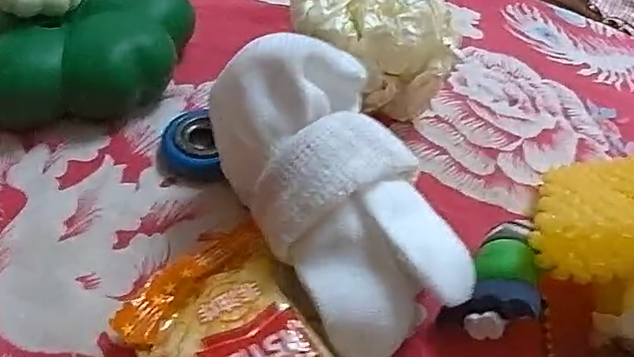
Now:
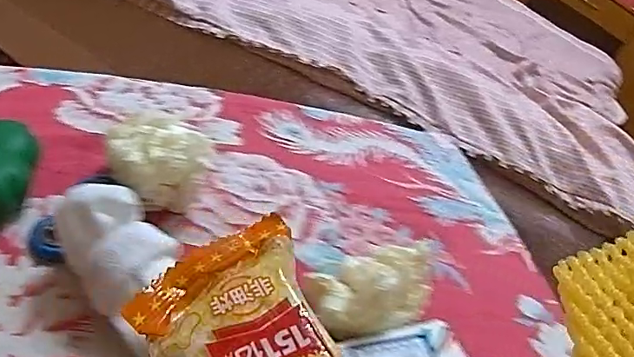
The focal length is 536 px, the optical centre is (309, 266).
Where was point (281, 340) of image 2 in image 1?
moved
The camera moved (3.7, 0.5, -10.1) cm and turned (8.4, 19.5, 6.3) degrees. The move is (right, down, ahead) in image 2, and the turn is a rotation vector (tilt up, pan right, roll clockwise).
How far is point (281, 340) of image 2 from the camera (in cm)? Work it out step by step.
Same point in image 1: it moved, so can't triangulate
Depth ≈ 11.6 cm
